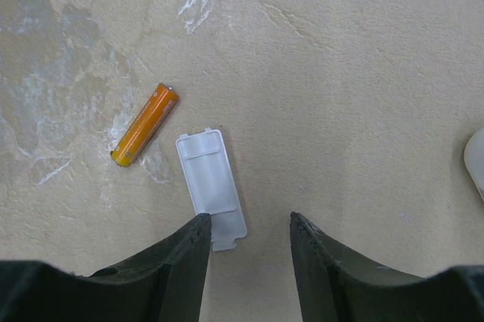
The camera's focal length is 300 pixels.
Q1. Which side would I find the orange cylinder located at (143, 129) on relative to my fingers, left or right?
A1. left

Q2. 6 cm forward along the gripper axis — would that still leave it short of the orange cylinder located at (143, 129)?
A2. no

